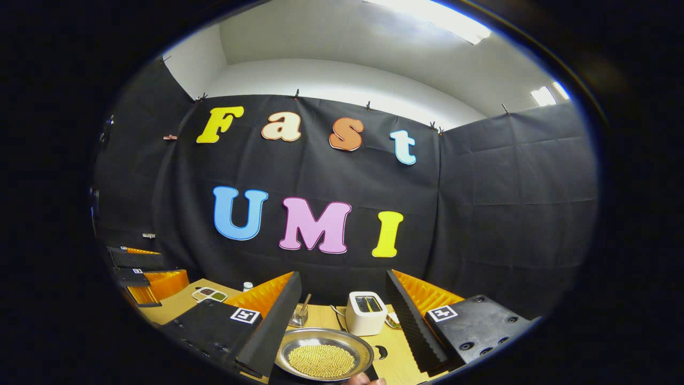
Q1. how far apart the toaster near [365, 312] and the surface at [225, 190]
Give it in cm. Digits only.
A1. 98.7

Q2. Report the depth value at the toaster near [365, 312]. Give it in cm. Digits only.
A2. 47.7

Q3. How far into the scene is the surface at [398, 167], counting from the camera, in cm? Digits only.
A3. 107.3

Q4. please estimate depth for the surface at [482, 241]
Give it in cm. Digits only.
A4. 68.9

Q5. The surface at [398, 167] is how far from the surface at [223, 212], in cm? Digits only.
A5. 113.1

